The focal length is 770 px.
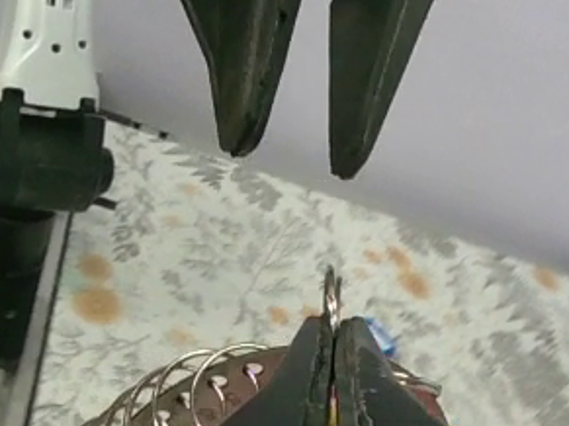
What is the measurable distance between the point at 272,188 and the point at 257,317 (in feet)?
0.651

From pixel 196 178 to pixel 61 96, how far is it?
0.944ft

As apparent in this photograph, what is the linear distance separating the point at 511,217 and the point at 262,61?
895 mm

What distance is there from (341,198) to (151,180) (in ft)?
0.935

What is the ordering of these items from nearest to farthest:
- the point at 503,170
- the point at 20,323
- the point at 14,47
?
1. the point at 14,47
2. the point at 20,323
3. the point at 503,170

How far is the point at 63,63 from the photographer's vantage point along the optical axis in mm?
496

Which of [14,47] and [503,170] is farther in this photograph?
[503,170]

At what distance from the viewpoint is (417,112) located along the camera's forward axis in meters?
0.891

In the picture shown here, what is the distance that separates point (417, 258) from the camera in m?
0.853

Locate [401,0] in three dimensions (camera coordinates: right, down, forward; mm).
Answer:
(27, -48, 174)

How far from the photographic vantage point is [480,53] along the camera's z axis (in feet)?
2.779

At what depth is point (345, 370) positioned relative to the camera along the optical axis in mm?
114

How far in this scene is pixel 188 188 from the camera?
2.501 feet

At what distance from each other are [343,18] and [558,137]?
799 millimetres

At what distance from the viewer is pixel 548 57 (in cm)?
85.6

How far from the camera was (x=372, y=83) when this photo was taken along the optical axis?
0.175 m

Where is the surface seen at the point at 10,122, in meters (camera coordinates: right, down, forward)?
(-0.166, -0.055, 0.482)

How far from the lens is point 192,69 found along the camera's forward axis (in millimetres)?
830

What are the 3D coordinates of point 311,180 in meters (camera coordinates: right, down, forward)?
(0.035, -0.039, 0.935)

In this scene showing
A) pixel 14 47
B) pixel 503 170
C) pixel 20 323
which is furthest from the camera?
pixel 503 170

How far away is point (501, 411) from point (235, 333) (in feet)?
0.905
